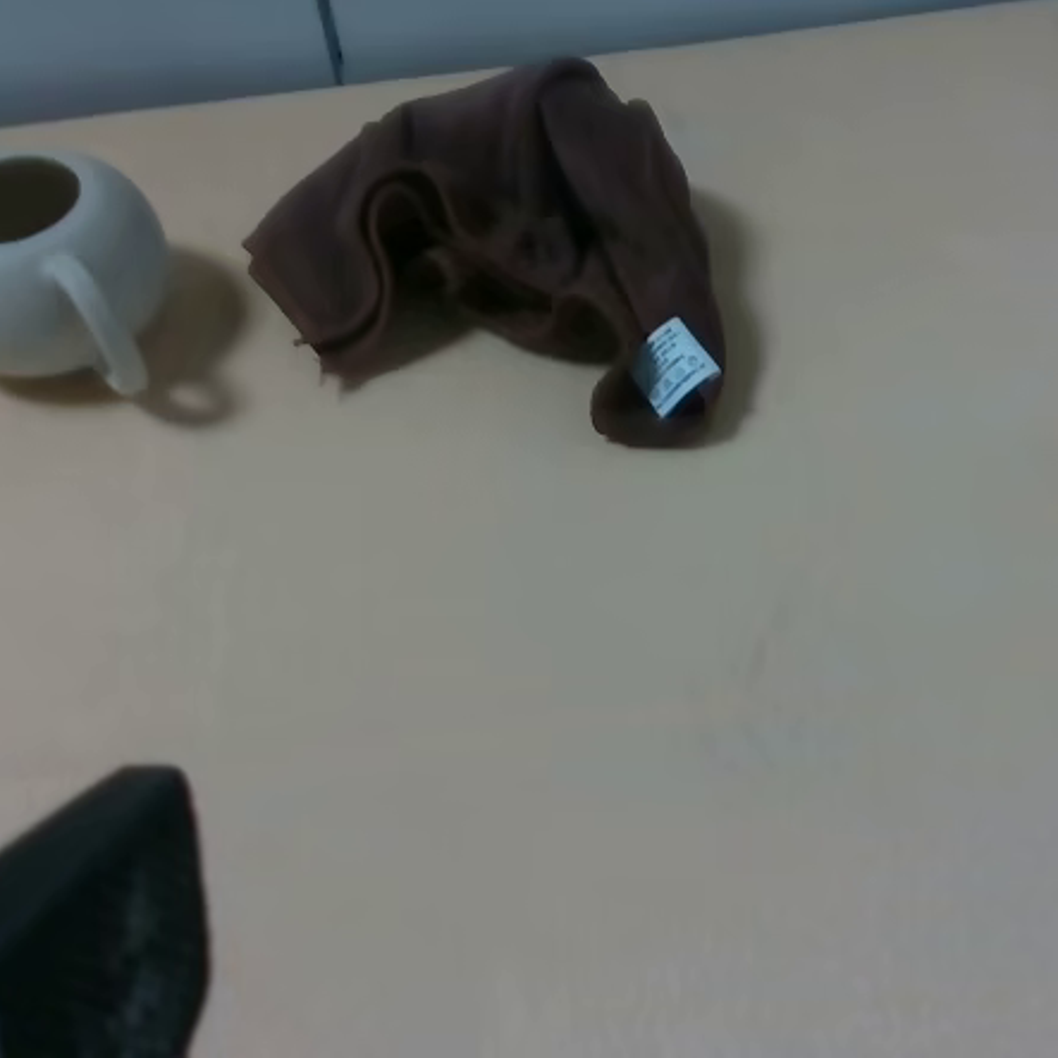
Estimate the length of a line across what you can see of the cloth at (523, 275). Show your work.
Real size ≈ 14.7 cm
Endpoints: (308, 344), (698, 221)
Apparent size = √((698 - 308)² + (344 - 221)²) = 409 px
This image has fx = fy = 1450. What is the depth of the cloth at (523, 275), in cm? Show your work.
Distance = focal length × real size / apparent size = 1450 × 14.7 / 409 = 52.1 cm
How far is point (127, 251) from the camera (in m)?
0.51
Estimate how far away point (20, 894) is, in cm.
8.9
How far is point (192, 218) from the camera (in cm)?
58.9
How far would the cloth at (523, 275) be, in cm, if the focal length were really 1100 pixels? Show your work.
Distance = focal length × real size / apparent size = 1100 × 14.7 / 409 = 39.5 cm
